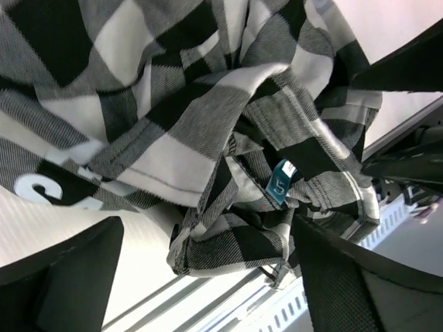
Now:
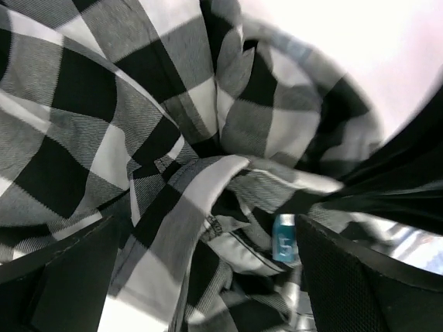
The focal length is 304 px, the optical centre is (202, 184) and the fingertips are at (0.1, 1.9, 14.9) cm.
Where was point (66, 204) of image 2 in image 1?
[65, 67]
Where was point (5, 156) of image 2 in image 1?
out of view
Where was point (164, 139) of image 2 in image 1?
[199, 28]
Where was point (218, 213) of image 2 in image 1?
[236, 129]
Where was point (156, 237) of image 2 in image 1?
[178, 121]
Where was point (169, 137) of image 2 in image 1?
[204, 27]
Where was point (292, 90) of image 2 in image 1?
[316, 31]
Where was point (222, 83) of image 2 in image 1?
out of view
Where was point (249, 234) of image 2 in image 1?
[252, 165]
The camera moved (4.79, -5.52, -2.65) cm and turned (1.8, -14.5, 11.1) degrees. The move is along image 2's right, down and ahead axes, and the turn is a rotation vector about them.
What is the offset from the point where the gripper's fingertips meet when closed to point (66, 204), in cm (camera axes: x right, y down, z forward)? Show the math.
Same point in image 1: (65, 67)
Lens distortion: small
With the camera's turn undone = (65, 67) rotated by (-1.8, 14.5, -11.1) degrees = (133, 106)
Shift in y = 106 - 204 = -98 px
Pixels from centre = 106 - 184 = -78 px
Depth = (focal length * move down - pixels from centre * move ahead) / shift = (304 * (-5.52) - (-78) * (-2.65)) / (-98) = (-1678.08 - 206.7) / (-98) = -1884.78 / (-98) = 19.2 cm
Right of the camera = (x - centre x) * depth / focal length = (66 - 202) * 19.2 / 304 = -8.6 cm
Down from the camera = (y - centre y) * depth / focal length = (204 - 184) * 19.2 / 304 = 1.3 cm
Offset = (right, down, depth) - fingertips = (-8.6, 1.3, 19.2) - (0.1, 1.9, 14.9) = (-8.7, -0.6, 4.3) cm
Between the fingers? no
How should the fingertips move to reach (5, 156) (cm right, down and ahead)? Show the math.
Same point in image 1: out of view, so can't triangulate
Depth by eye ~ 17.5 cm
Right of the camera ~ -11.5 cm
Down from the camera ~ -1.6 cm
Offset = (right, down, depth) - fingertips = (-11.5, -1.6, 17.5) - (0.1, 1.9, 14.9) = (-11.6, -3.5, 2.6) cm
Between the fingers? no
